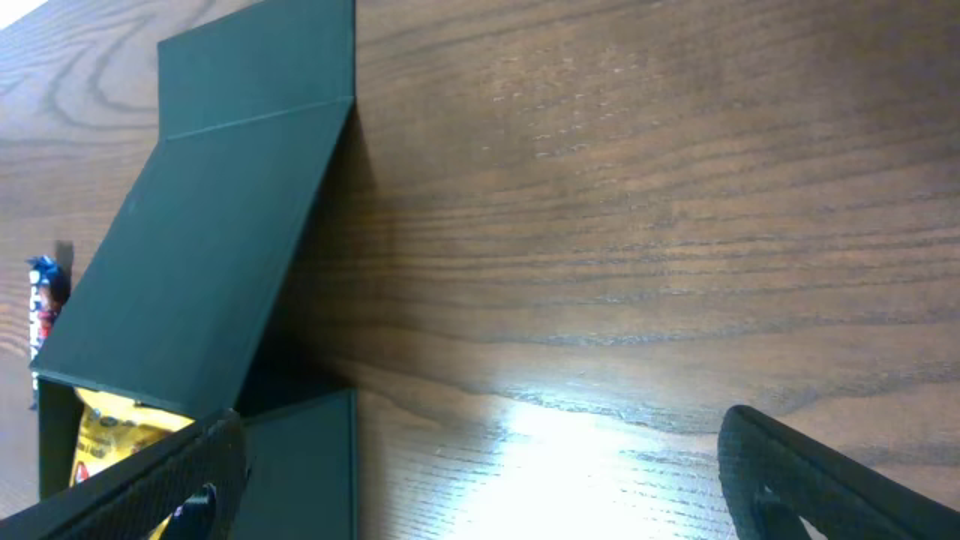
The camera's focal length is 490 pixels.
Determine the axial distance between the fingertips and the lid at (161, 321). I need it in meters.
0.154 m
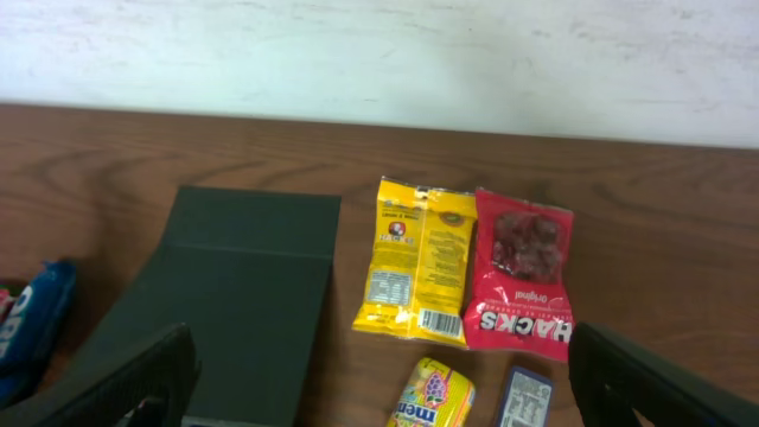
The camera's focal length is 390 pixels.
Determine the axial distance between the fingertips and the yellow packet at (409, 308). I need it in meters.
0.229 m
